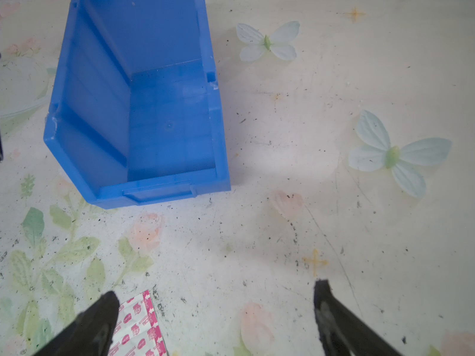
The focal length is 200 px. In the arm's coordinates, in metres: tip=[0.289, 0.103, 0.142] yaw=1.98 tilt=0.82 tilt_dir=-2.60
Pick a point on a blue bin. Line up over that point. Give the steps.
Blue bin: pixel (135, 138)
Going straight down, the gripper lands at: (231, 278)
Gap right in the picture ≈ -0.135 m
Gap up in the picture ≈ 0.177 m
Picture right, in the arm's axes = (cos(yaw), sin(yaw)) = (cos(1.98), sin(1.98)) = (-0.398, 0.917)
Picture up, in the arm's axes = (-sin(yaw), cos(yaw)) = (-0.917, -0.398)
Move = gap right * picture right + gap up * picture up = -0.135 * (-0.398, 0.917) + 0.177 * (-0.917, -0.398) = (-0.109, -0.194) m
Goal = tip + move = (0.289, 0.103) + (-0.109, -0.194) = (0.180, -0.091) m
Distance to move = sqrt((-0.109)^2 + (-0.194)^2) = 0.223 m
Lined up before moving (within 0.02 m)? 0.223 >= 0.02, so no
